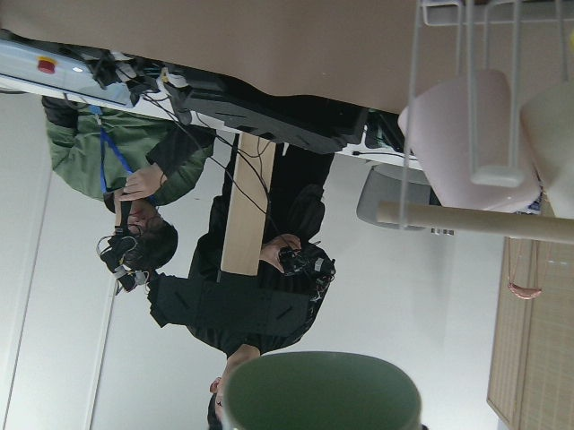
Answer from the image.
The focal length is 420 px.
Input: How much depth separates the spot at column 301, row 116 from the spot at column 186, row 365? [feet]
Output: 5.7 ft
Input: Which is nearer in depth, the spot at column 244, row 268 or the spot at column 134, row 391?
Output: the spot at column 244, row 268
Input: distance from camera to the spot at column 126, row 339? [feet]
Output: 7.4 ft
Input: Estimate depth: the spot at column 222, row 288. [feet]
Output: 3.6 ft
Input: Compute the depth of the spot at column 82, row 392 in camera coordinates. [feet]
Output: 7.3 ft
